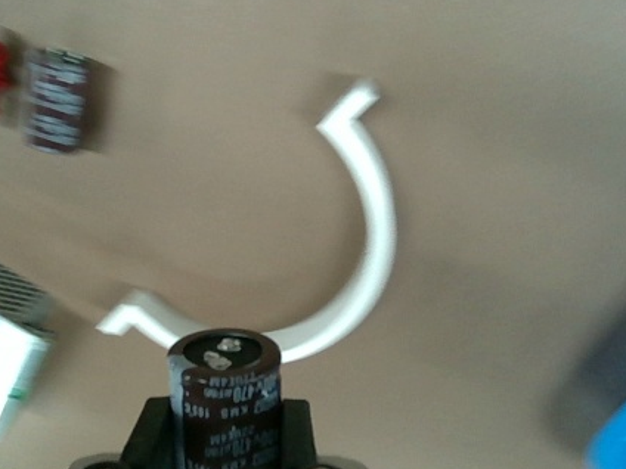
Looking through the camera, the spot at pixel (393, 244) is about 12 inches away.
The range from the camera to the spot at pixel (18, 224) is 13 inches.
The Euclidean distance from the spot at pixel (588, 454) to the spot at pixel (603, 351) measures 3 inches.
